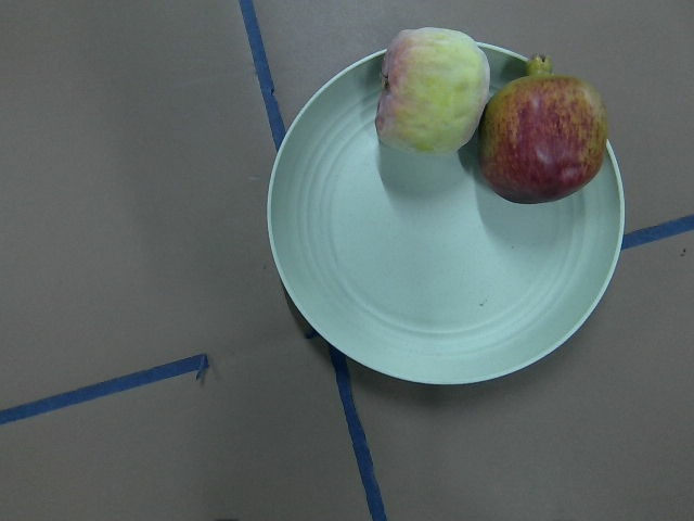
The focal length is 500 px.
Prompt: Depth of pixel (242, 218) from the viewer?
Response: Roughly 365 millimetres

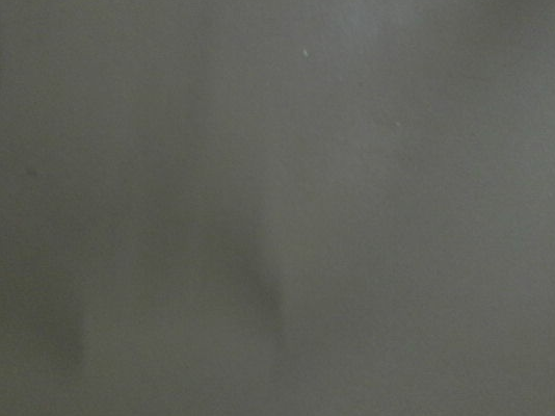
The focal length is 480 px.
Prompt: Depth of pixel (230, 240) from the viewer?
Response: Roughly 225 millimetres

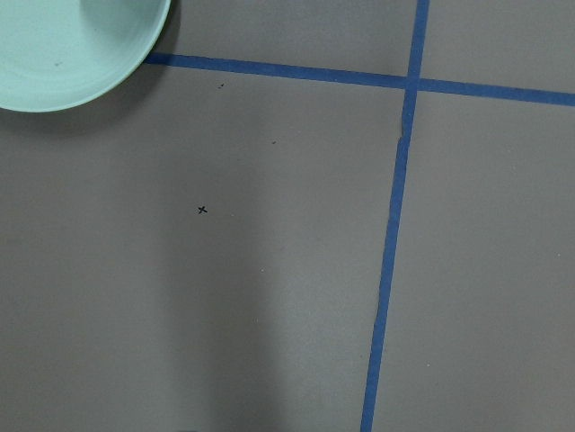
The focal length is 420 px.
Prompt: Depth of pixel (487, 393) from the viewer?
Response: Roughly 371 millimetres

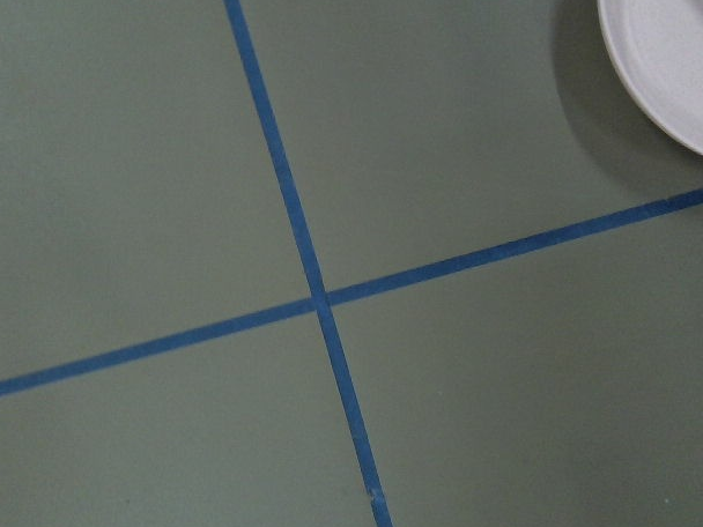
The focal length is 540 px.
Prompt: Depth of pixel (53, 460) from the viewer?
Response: Roughly 356 millimetres

